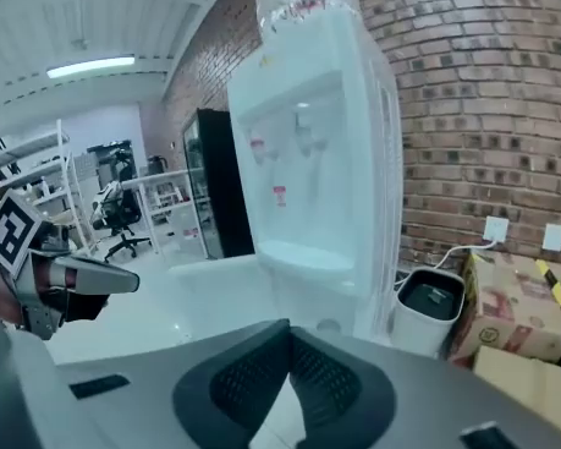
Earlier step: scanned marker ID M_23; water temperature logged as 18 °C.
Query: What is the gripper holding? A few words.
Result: Nothing
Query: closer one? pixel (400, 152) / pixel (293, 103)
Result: Pixel (293, 103)
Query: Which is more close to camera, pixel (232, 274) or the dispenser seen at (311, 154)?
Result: The dispenser seen at (311, 154)
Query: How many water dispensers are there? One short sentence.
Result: There is one water dispenser.
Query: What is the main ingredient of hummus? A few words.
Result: Chickpeas
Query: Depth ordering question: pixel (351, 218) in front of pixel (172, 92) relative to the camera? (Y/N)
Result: Y
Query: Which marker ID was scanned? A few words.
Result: M_23
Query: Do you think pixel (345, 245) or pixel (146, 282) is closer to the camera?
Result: Pixel (345, 245)
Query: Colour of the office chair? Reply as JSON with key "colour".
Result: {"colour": "black"}
